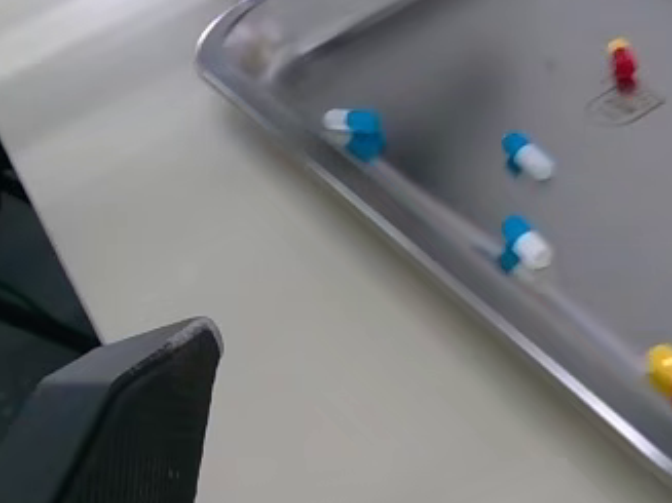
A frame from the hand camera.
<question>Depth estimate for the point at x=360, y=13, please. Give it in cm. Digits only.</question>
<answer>34.8</answer>
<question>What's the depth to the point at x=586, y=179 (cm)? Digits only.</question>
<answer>23.6</answer>
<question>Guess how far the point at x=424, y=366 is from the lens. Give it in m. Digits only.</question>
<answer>0.205</answer>
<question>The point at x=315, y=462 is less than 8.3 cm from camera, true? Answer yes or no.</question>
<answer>No.</answer>
